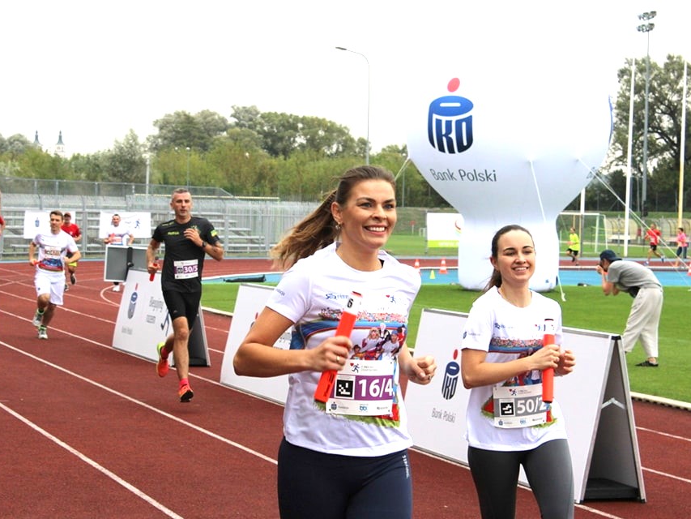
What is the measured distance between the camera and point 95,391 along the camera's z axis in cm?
1213

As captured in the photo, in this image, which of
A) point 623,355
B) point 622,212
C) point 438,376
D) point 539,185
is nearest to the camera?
point 623,355

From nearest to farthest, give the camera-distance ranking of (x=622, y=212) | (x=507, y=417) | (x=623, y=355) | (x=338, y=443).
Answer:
(x=338, y=443)
(x=507, y=417)
(x=623, y=355)
(x=622, y=212)

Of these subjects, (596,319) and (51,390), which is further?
(596,319)

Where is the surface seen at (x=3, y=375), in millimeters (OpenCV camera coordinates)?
(-4219, 1435, 12985)

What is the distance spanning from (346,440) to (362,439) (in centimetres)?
6

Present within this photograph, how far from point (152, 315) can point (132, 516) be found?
8607 mm

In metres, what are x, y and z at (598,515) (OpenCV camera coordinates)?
(1.74, 1.76, 7.30)

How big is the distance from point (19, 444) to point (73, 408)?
187cm

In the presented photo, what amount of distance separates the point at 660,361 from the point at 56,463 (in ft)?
32.2

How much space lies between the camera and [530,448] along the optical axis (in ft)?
16.6

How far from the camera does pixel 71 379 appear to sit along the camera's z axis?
42.4 feet

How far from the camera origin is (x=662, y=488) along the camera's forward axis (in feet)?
26.6

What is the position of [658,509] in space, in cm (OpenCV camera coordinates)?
(221, 176, 749)

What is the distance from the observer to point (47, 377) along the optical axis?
13.0 m

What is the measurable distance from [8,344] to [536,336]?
12539mm

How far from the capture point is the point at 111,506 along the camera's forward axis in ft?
23.6

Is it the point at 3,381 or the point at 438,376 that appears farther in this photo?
the point at 3,381

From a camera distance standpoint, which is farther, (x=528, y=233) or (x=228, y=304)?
(x=228, y=304)

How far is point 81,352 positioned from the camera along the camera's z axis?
1554 cm

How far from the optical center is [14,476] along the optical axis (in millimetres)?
7952

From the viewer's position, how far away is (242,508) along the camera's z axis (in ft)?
23.7

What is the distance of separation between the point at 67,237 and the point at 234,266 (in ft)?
83.4
